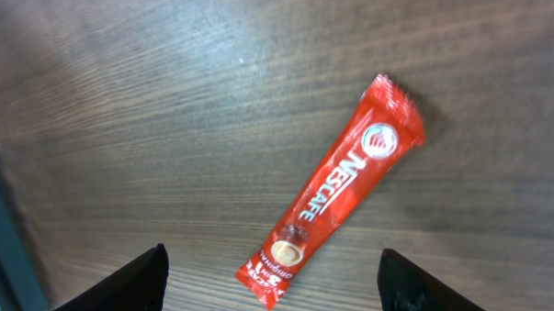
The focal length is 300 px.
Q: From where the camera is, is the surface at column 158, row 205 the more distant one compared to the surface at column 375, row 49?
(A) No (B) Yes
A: (B)
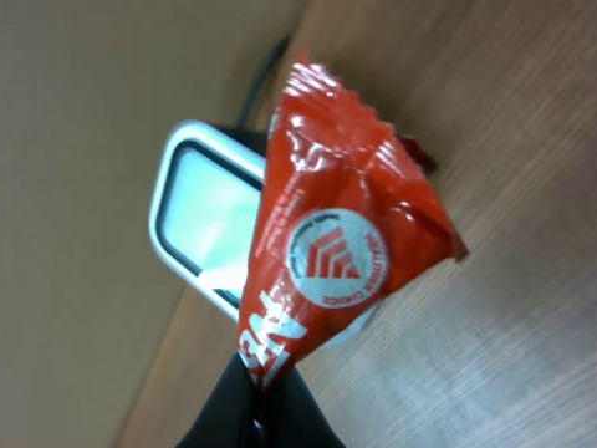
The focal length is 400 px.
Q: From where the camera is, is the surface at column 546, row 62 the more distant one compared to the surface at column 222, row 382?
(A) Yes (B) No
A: (A)
